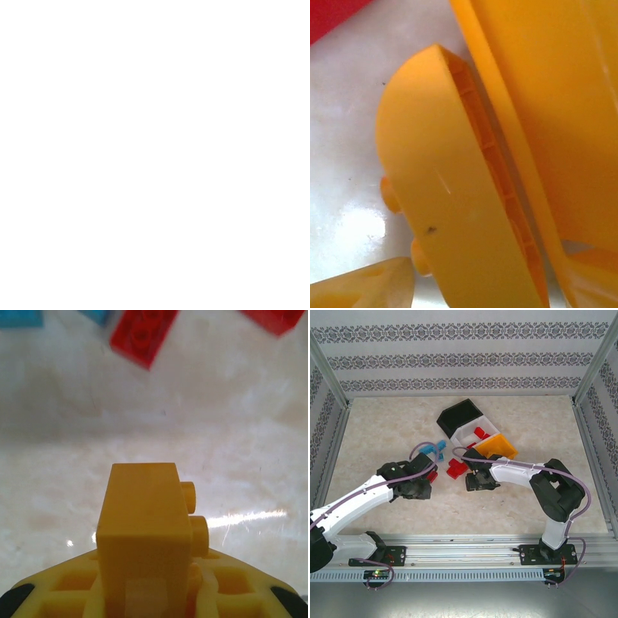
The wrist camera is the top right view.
Between point (x=562, y=299) and the rounded orange-yellow lego @ (x=449, y=201), the nearer to the camera turns out to be the rounded orange-yellow lego @ (x=449, y=201).
In camera coordinates, point (x=434, y=306) has a depth of 9.9 cm.
The range from the camera to point (x=392, y=288) is 7.6 cm.
